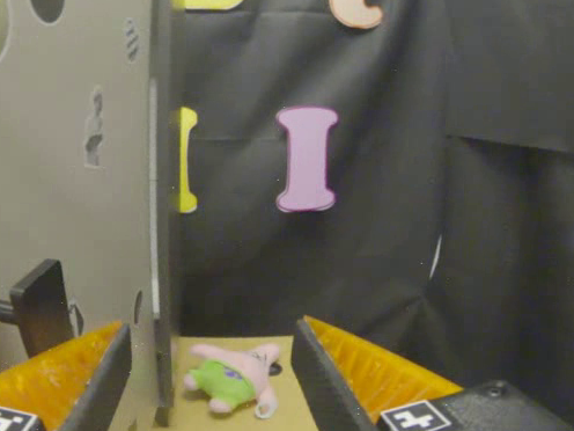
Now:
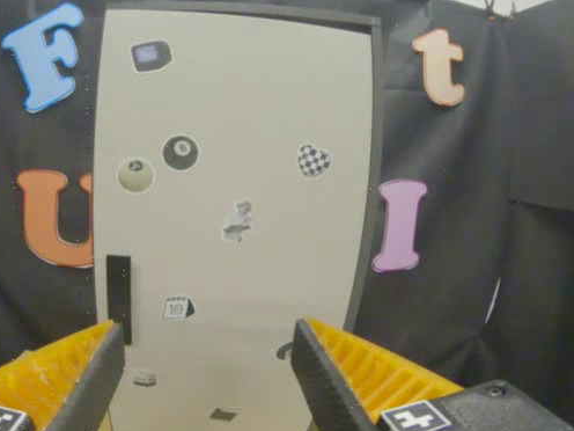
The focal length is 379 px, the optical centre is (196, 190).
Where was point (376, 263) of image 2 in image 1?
[281, 202]
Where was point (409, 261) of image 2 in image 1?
[322, 200]
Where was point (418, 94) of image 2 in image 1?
[323, 16]
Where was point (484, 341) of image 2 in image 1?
[430, 302]
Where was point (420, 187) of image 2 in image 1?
[329, 115]
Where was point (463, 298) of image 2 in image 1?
[397, 252]
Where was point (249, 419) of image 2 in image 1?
hidden
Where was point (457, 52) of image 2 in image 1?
out of view
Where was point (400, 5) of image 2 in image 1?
out of view
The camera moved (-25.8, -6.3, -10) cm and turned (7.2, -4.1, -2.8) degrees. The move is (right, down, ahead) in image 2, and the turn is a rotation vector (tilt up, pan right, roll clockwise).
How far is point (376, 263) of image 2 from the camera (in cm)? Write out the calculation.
Same point in image 1: (281, 202)
Lens distortion: too large to triangulate
Estimated depth ≈ 102.7 cm
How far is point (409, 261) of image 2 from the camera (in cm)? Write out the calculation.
Same point in image 1: (322, 200)
Lens distortion: too large to triangulate
Estimated depth ≈ 101.1 cm
